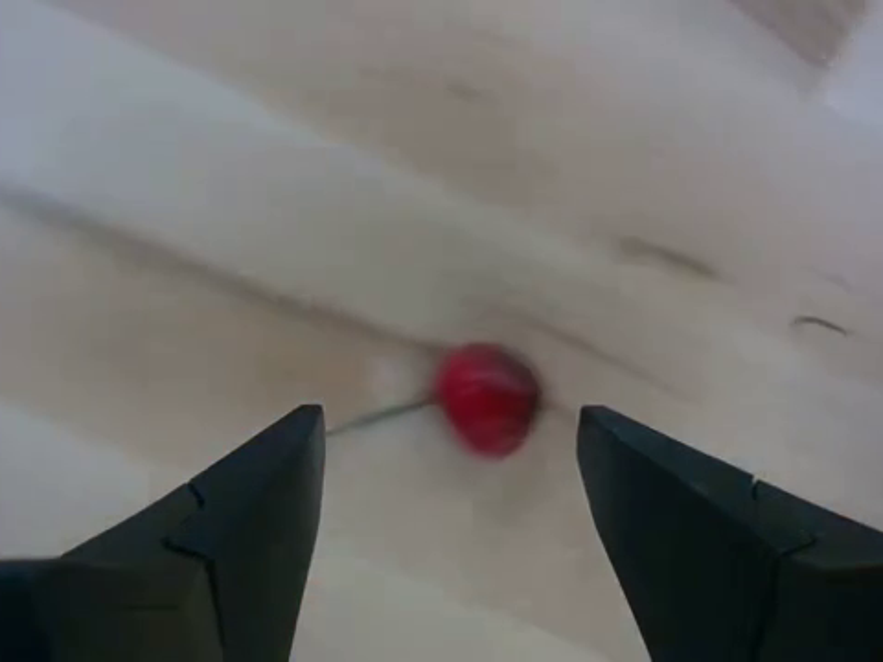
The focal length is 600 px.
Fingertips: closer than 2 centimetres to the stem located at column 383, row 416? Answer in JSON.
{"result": false}
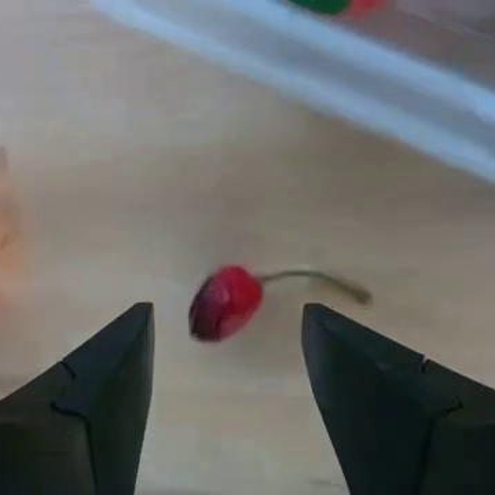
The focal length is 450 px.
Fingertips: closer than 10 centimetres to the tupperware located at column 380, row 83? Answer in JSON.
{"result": true}
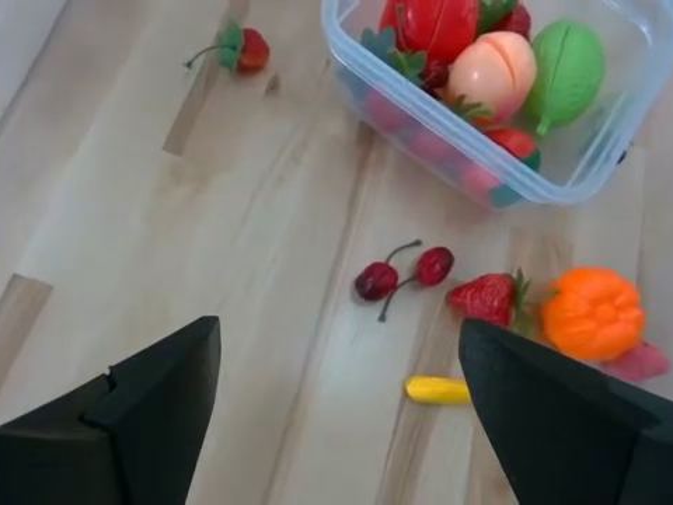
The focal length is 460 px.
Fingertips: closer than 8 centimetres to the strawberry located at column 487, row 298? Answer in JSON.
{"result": false}
